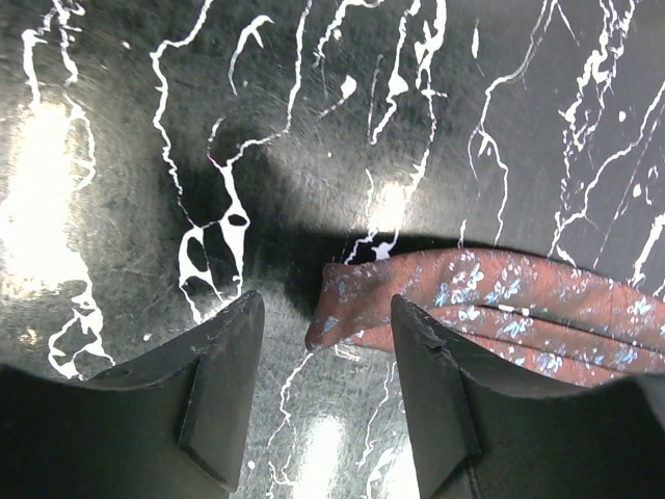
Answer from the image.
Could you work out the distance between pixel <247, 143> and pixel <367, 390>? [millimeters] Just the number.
133
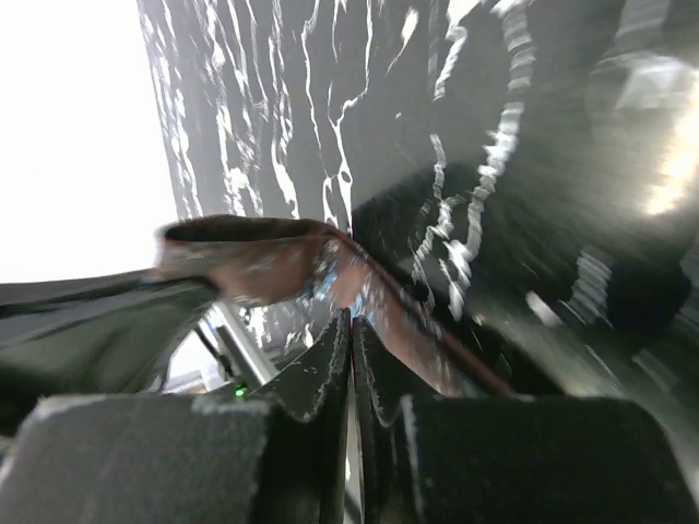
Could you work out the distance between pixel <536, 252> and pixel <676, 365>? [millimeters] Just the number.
39
